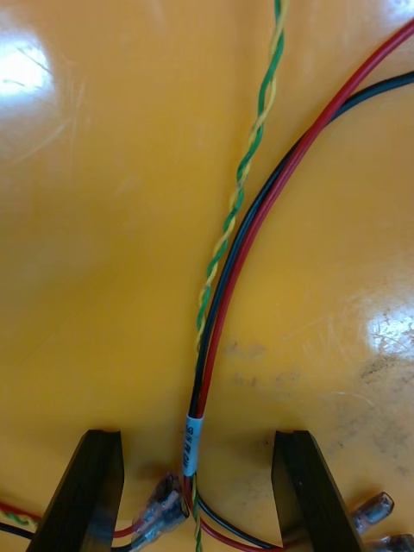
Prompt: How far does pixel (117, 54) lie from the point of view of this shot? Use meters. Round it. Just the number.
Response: 0.06

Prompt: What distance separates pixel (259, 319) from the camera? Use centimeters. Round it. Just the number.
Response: 8

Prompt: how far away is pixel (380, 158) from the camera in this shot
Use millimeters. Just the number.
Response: 67

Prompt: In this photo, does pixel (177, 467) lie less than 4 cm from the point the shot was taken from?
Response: No.

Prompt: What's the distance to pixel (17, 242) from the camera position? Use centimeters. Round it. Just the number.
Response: 7

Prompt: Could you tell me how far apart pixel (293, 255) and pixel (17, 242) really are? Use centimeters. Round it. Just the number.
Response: 6

